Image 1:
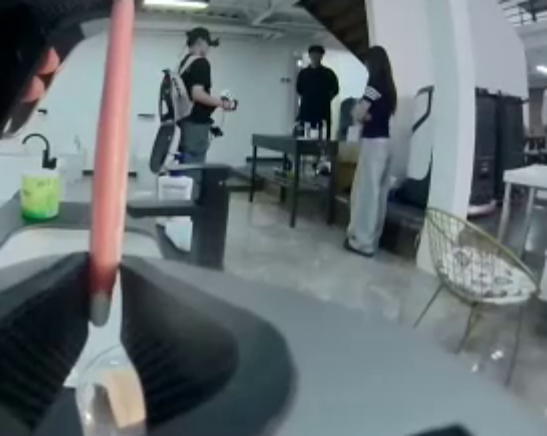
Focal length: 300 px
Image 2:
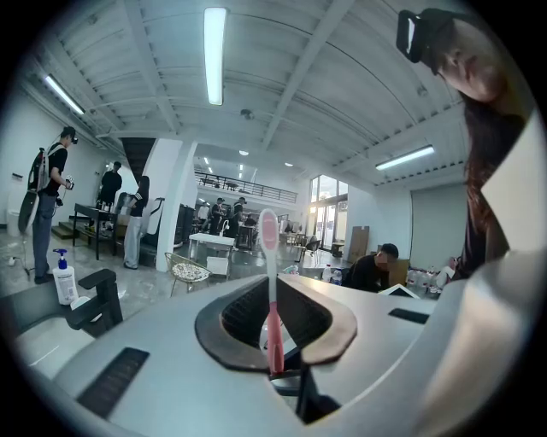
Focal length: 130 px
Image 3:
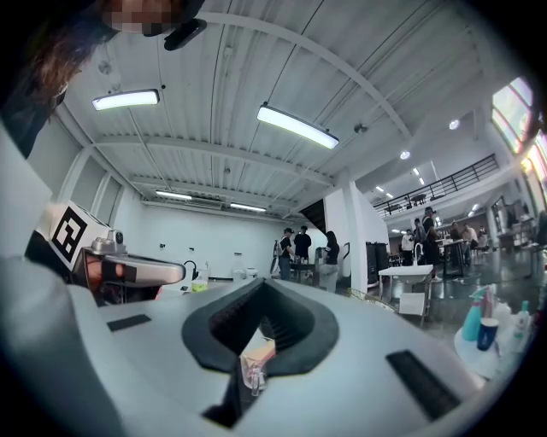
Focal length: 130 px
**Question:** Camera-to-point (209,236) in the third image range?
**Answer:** About 4.32 m.

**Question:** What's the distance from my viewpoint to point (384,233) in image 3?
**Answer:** About 3.77 m.

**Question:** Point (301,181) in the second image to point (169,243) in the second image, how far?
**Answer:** About 4.75 m.

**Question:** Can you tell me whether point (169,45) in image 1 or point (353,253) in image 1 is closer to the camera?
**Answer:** Point (353,253) in image 1.

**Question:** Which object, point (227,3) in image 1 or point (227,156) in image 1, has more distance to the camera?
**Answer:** Point (227,156) in image 1.

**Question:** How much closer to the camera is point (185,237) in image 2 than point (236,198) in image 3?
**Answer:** 0.85 m.

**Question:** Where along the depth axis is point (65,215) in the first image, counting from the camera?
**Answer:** About 0.63 m.

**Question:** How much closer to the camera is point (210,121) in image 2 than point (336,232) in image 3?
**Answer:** 1.05 m.

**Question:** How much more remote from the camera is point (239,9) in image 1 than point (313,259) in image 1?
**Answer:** About 1.18 m.

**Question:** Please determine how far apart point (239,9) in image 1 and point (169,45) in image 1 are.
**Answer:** About 1.19 m.

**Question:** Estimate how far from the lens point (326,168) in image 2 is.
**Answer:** About 2.94 m.

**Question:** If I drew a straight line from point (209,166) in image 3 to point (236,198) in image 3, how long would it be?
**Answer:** About 1.32 m.

